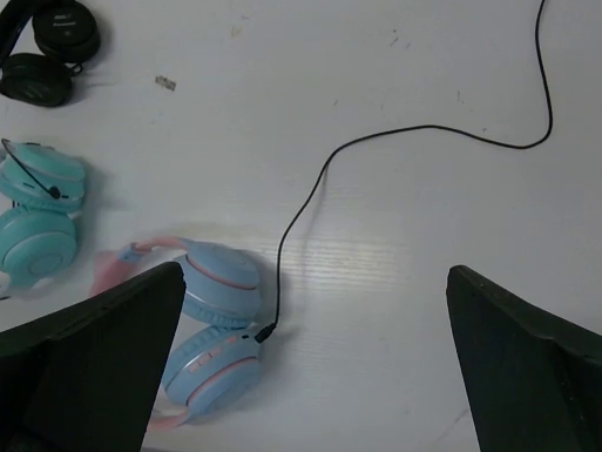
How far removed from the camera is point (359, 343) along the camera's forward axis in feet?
1.34

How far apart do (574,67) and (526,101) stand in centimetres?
4.8

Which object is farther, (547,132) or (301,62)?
(301,62)

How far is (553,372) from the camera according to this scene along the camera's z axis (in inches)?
2.97

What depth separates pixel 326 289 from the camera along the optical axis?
425 mm

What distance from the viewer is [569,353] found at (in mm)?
74

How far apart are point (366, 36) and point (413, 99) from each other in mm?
83

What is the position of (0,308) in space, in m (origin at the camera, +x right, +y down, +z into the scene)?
(-0.352, 0.096, 0.561)

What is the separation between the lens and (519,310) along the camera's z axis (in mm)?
99

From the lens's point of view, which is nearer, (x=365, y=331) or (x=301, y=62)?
(x=365, y=331)

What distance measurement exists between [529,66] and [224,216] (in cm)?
31.9

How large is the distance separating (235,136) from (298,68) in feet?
0.31

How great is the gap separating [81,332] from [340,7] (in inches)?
17.61

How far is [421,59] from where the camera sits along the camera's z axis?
1.386 ft

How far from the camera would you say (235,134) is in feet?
1.58

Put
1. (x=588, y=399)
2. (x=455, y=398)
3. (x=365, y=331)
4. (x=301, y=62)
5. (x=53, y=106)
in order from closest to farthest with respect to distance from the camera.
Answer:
(x=588, y=399), (x=455, y=398), (x=365, y=331), (x=301, y=62), (x=53, y=106)

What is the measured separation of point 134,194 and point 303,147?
0.657ft

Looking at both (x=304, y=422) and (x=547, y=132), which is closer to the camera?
(x=547, y=132)

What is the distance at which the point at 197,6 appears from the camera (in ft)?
1.72

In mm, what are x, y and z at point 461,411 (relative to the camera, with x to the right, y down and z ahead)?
(132, 152, 372)

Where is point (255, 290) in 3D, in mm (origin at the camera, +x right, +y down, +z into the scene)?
(-40, 57, 410)

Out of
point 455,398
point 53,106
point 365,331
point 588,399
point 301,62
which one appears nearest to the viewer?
point 588,399

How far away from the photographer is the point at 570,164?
366 mm
